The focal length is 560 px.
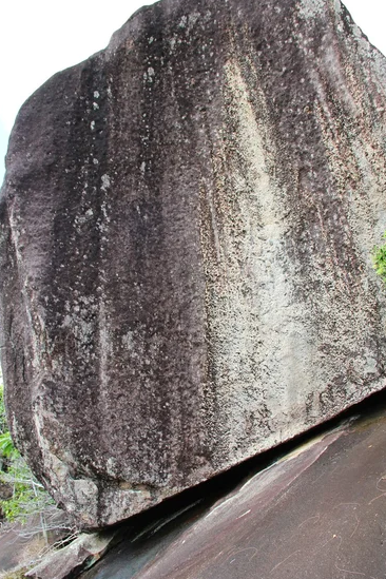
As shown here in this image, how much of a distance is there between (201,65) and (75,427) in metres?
3.79

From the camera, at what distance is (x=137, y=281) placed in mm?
5434

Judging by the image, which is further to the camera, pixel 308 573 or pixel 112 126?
pixel 112 126

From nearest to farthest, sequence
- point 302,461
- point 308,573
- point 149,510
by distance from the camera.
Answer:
1. point 308,573
2. point 302,461
3. point 149,510

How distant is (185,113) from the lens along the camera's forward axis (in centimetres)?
564

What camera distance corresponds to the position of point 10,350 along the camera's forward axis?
19.0 feet

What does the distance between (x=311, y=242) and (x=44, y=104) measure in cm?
305

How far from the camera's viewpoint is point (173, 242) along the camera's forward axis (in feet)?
18.0

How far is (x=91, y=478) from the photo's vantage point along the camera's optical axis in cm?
537

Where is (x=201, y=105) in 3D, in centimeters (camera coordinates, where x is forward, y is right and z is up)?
(562, 9, 184)

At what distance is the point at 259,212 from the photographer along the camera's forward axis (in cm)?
548

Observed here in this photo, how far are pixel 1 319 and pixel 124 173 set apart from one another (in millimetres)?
2011

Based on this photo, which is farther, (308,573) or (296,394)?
(296,394)

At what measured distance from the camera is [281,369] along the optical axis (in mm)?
5332

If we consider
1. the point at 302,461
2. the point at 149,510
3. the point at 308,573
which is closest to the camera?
the point at 308,573

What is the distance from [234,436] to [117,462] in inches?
45.0

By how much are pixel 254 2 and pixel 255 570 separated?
5102 millimetres

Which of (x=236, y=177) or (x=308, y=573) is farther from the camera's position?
(x=236, y=177)

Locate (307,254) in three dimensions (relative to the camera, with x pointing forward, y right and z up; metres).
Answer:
(5.37, 1.10, 0.33)

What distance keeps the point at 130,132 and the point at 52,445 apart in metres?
3.16

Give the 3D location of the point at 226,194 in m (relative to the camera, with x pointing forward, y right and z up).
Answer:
(5.52, 0.33, 0.94)

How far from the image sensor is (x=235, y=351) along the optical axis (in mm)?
5346

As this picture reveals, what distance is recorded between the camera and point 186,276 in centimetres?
544
